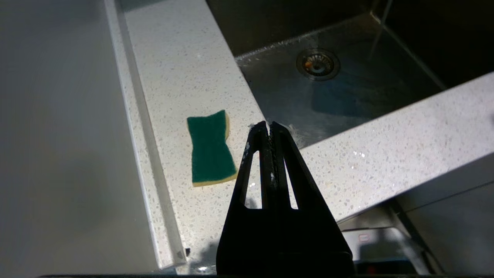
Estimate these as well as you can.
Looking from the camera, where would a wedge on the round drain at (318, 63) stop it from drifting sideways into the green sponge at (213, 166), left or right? left
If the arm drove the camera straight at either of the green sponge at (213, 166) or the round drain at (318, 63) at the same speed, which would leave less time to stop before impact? the green sponge
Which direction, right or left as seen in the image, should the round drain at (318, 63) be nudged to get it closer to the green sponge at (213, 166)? left
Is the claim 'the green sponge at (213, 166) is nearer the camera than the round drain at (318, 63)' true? yes
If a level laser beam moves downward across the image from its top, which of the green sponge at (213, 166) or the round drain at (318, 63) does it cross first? the round drain
